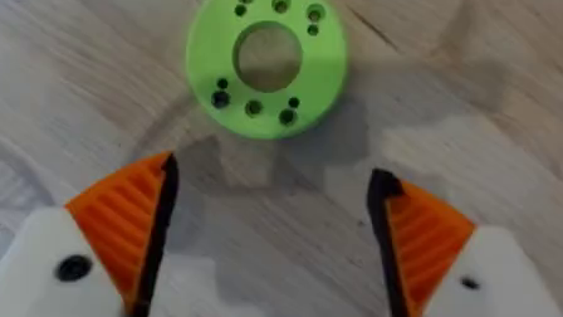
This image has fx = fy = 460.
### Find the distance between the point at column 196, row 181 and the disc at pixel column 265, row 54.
approx. 0.085 meters

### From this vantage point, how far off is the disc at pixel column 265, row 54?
approx. 0.259 meters

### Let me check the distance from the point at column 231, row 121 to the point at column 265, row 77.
approx. 0.034 meters

